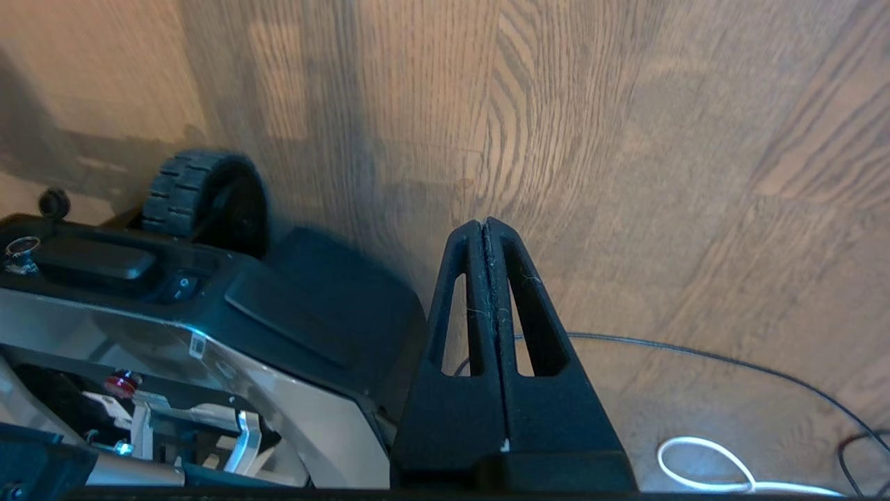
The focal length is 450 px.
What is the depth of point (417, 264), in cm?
56.8
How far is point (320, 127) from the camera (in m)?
0.468
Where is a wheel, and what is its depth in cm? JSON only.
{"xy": [205, 206], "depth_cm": 43.3}
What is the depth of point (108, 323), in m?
0.338
